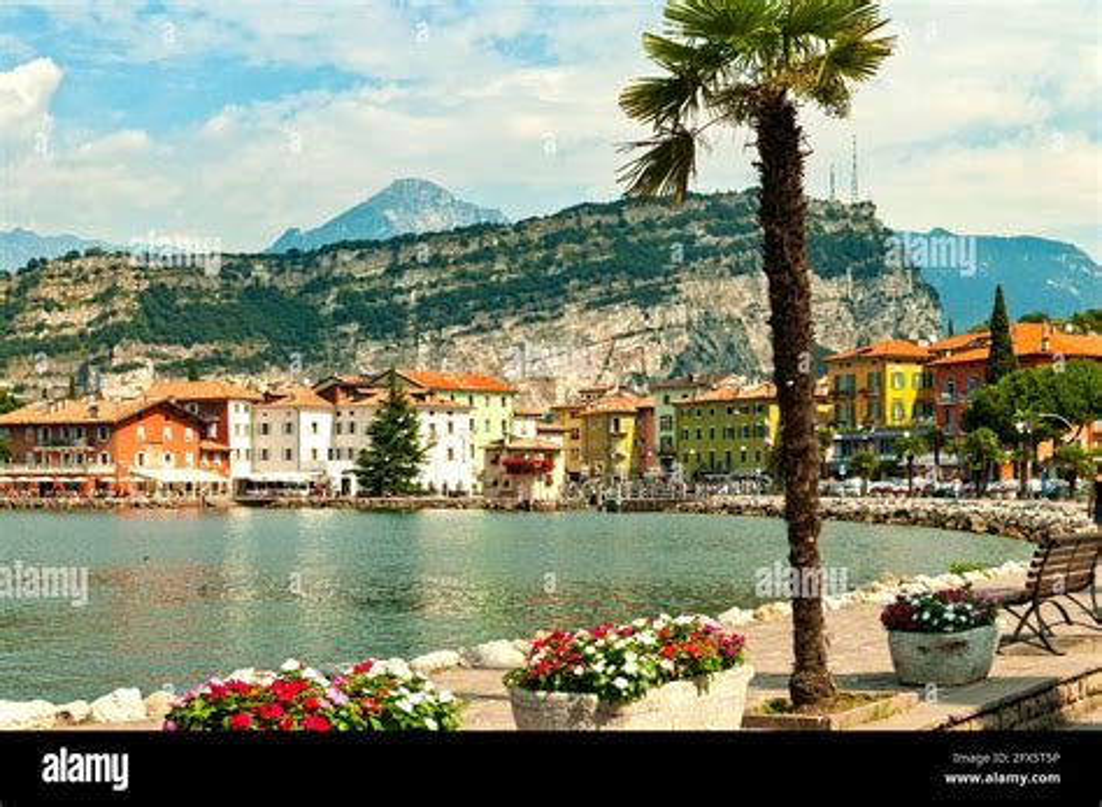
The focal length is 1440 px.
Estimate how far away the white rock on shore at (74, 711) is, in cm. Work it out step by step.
Opposite edges: (56, 713), (91, 713)
Actual span ~ 32.4 cm
Span in the image = 91 - 56 = 35 px
Distance from the camera = focal length * actual span / span in the image = 1440 * 32.4 / 35 = 1333.0 cm
